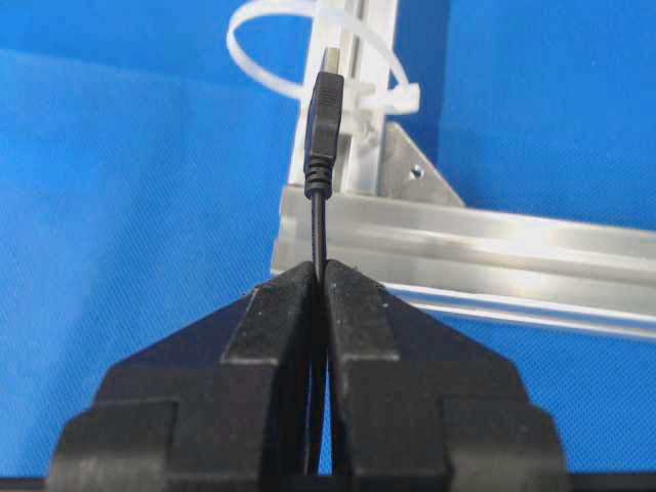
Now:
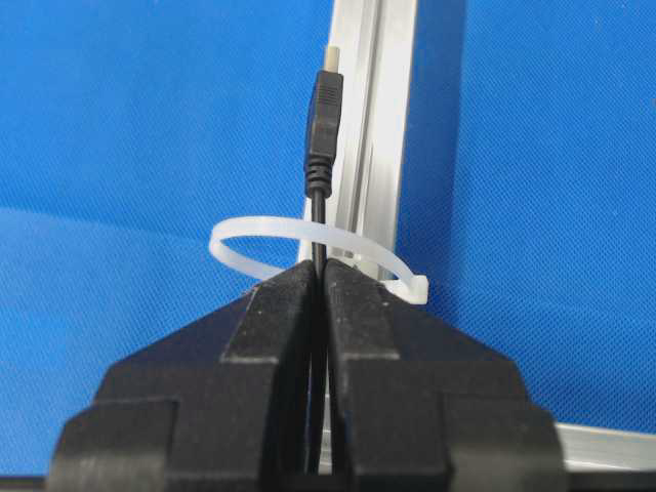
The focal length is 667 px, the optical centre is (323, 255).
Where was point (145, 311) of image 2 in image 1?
[167, 144]
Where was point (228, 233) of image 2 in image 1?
[246, 16]
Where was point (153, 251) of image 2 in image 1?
[174, 95]
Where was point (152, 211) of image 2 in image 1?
[173, 61]
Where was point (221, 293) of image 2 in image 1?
[236, 130]
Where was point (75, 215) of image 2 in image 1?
[103, 65]
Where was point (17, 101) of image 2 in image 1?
out of view
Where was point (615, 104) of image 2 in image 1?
out of view
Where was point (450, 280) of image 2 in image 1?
[442, 120]
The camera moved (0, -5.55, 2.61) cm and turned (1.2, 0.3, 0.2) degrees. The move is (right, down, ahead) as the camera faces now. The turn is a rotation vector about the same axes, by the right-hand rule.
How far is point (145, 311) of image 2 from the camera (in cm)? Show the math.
Same point in image 1: (167, 144)
Lens distortion: small
Corrected for the turn = (167, 144) rotated by (-1.2, -0.3, -0.2) degrees = (163, 159)
Parallax in y = 159 - 311 = -152 px
Pixels from centre = 159 - 255 = -96 px
Depth = (focal length · move down - pixels from centre · move ahead) / parallax = (667 · (-5.55) - (-96) · 2.61) / (-152) = (-3701.85 - (-250.56)) / (-152) = -3451.29 / (-152) = 22.7 cm
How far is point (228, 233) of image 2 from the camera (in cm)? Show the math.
Same point in image 1: (246, 16)
Lens distortion: small
Corrected for the turn = (246, 16) rotated by (-1.2, -0.3, -0.2) degrees = (242, 32)
Parallax in y = 32 - 233 = -201 px
Pixels from centre = 32 - 255 = -223 px
Depth = (focal length · move down - pixels from centre · move ahead) / parallax = (667 · (-5.55) - (-223) · 2.61) / (-201) = (-3701.85 - (-582.03)) / (-201) = -3119.82 / (-201) = 15.5 cm
